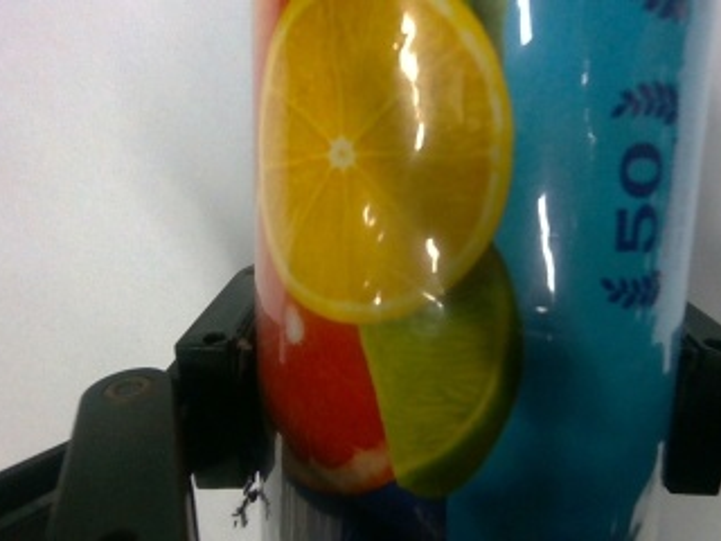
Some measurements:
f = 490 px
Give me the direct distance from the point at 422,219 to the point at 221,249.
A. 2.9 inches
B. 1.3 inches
A.

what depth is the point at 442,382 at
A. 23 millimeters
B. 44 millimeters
B.

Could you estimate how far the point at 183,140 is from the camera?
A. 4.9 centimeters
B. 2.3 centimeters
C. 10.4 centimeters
C.

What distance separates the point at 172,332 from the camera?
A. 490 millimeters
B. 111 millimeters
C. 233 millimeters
B.

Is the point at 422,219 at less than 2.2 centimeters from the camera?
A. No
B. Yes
A.

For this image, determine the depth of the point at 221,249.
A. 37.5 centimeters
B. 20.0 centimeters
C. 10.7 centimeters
C.

